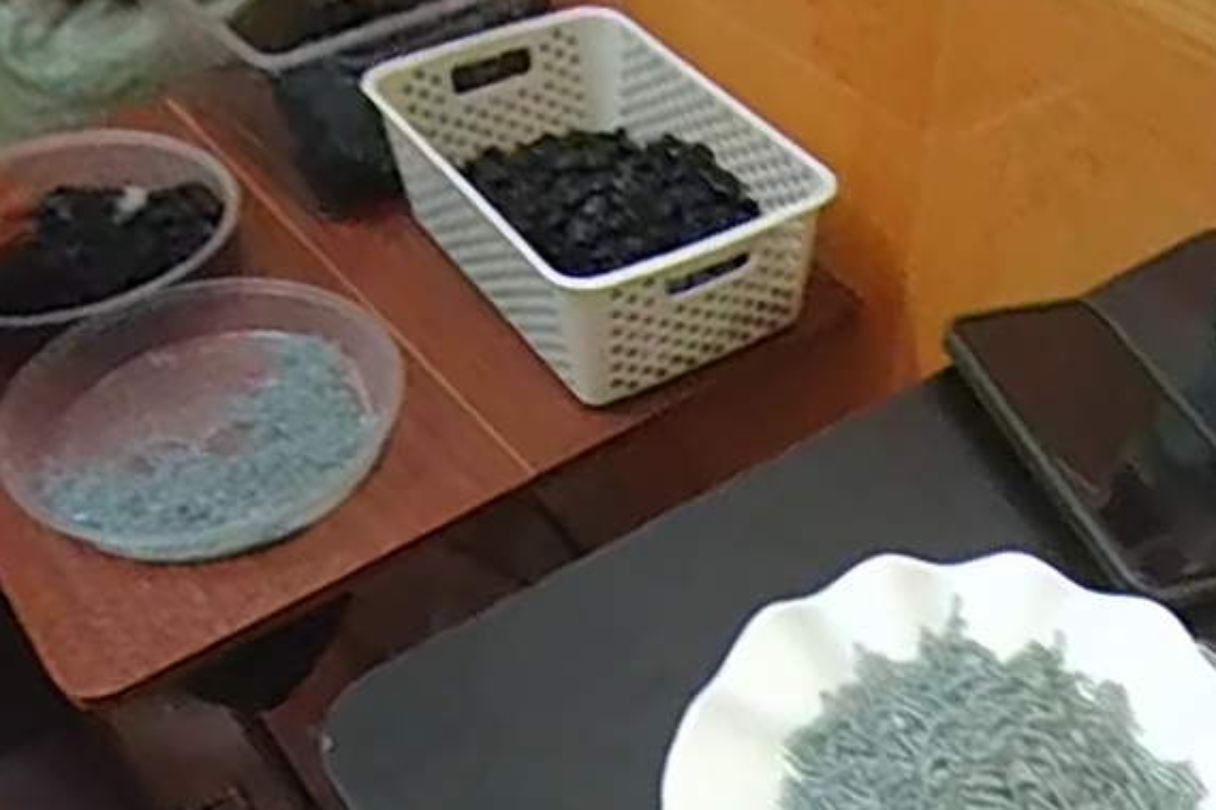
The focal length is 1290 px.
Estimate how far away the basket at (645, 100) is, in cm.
89.8
